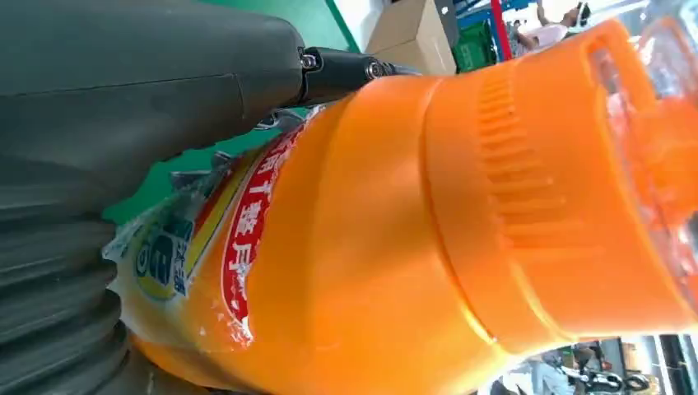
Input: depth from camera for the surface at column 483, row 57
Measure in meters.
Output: 2.51 meters.
